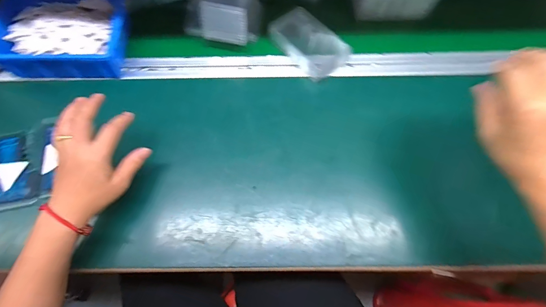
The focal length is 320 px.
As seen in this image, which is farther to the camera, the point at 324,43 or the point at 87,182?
the point at 324,43

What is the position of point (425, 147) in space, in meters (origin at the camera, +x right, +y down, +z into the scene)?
(0.226, -0.009, 0.494)

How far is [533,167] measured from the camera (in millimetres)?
320

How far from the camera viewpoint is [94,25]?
1.576 ft

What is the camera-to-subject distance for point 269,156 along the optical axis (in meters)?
0.482

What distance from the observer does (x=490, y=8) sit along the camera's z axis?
830 mm

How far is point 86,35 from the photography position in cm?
46.3

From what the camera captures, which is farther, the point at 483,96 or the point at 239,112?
the point at 239,112

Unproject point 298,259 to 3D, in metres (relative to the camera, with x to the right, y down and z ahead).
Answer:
(0.034, 0.146, 0.441)

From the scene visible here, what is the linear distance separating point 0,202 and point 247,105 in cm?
38.9

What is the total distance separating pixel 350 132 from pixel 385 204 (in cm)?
11.7

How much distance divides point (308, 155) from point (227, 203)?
5.51 inches

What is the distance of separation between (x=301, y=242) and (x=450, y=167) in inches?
9.59

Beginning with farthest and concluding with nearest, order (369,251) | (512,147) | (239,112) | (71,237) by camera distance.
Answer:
(239,112), (369,251), (71,237), (512,147)

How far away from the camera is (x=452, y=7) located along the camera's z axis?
0.854 meters

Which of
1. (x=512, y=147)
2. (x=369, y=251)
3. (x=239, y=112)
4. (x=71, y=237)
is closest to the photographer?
(x=512, y=147)

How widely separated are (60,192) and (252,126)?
0.273m

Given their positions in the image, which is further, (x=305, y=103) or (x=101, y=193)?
(x=305, y=103)

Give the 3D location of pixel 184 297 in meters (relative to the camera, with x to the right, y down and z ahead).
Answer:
(-0.170, 0.274, 0.600)

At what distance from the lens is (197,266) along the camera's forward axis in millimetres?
428

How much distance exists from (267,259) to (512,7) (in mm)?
844

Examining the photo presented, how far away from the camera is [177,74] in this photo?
53.6 cm

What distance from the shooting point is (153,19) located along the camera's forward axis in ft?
1.751
